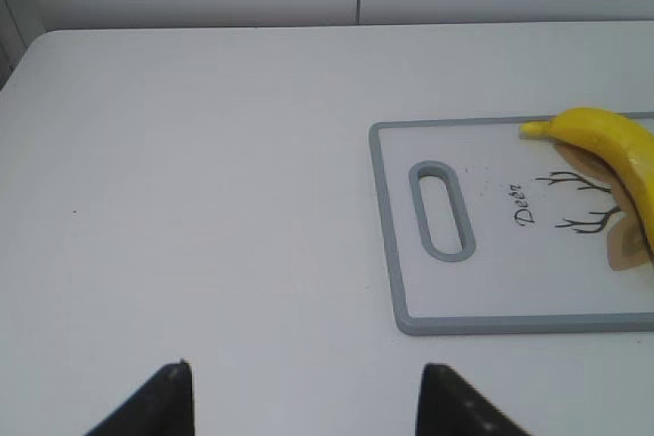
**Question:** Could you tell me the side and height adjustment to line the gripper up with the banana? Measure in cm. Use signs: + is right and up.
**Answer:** 25, 0

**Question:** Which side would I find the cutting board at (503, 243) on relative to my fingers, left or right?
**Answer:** right

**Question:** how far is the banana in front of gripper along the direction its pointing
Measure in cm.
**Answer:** 36

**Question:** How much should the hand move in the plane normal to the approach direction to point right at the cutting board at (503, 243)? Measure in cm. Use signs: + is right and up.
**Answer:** 16, -7

